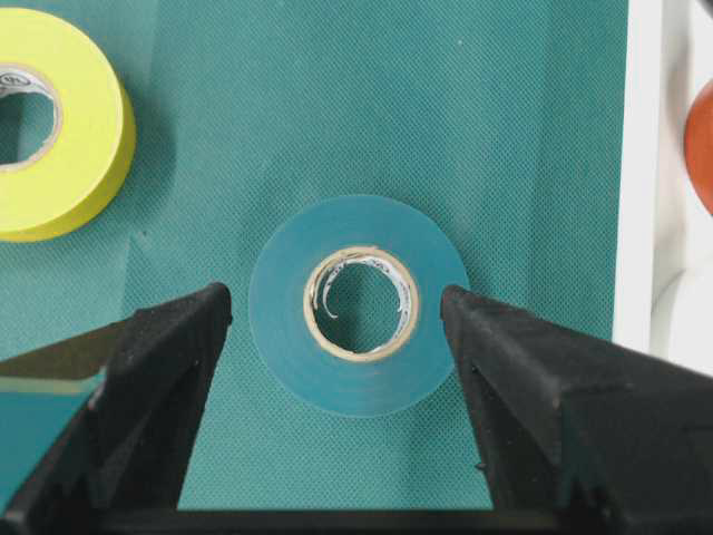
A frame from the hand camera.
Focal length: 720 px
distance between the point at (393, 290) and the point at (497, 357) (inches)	5
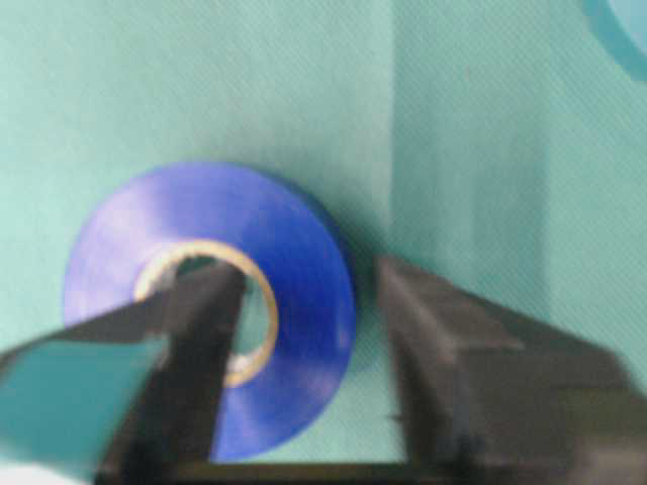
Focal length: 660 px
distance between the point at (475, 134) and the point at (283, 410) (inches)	3
